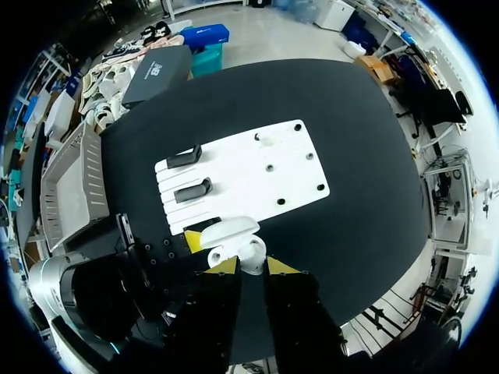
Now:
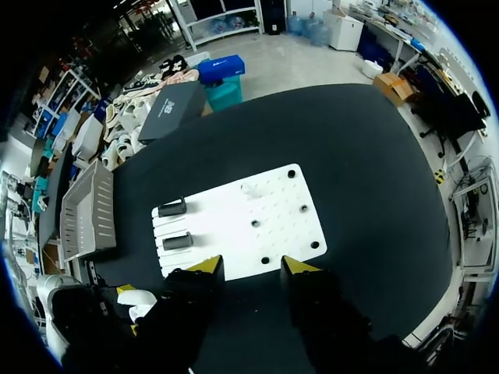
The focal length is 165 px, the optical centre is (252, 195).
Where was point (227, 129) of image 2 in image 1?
[233, 86]
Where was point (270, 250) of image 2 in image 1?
[284, 192]
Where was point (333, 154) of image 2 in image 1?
[329, 115]
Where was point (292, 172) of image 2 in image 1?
[299, 126]
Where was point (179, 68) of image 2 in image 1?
[163, 34]
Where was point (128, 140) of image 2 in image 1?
[107, 108]
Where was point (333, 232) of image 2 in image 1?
[334, 179]
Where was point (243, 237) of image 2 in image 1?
[258, 181]
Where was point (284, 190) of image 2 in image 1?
[292, 140]
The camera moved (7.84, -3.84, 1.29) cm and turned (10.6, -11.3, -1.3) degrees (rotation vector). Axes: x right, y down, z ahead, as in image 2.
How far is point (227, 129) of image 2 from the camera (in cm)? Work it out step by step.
Match in image 1: (233, 86)
Lens distortion: too large to triangulate
Depth by eye ≈ 32.2 cm
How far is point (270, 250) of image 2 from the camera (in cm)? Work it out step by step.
Match in image 1: (284, 192)
Lens distortion: small
Corrected for the turn = (284, 192) rotated by (-10.6, 11.3, 1.3) degrees = (320, 225)
Parallax in x = 320 - 270 = 50 px
Pixels from centre = 320 - 252 = 68 px
Depth = (focal length · move right - pixels from centre · move ahead) / parallax = (165 · 7.84 - 68 · 1.29) / 50 = (1293.6 - 87.72) / 50 = 1205.88 / 50 = 24.1 cm
